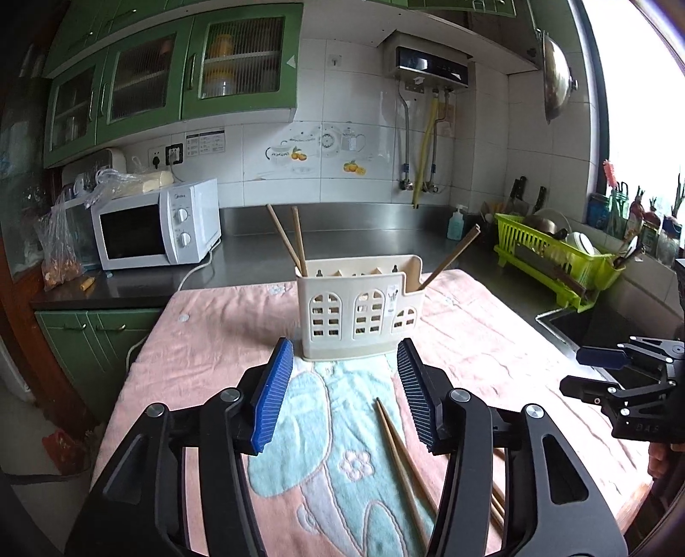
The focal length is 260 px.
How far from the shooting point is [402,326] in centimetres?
40.9

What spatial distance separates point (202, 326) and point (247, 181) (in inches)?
29.78

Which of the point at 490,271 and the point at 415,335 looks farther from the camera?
the point at 490,271

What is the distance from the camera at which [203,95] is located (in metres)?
0.599

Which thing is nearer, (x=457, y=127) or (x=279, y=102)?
(x=279, y=102)

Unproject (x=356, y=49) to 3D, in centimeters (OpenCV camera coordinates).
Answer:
(5.1, -100.1, 84.4)

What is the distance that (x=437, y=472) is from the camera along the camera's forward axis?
0.733 feet

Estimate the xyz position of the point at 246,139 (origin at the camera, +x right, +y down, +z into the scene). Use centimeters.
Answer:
(-40.6, -56.9, 93.1)

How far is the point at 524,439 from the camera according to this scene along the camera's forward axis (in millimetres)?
53

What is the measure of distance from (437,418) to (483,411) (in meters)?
0.014

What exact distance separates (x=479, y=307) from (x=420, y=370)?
0.549 metres

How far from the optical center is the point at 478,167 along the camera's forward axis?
104.2cm

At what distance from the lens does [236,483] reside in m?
0.042

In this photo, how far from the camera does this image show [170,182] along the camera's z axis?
33.16 inches

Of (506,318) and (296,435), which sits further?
(506,318)

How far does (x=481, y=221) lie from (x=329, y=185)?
28.01 inches

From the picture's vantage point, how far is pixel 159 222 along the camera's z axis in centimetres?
65.4
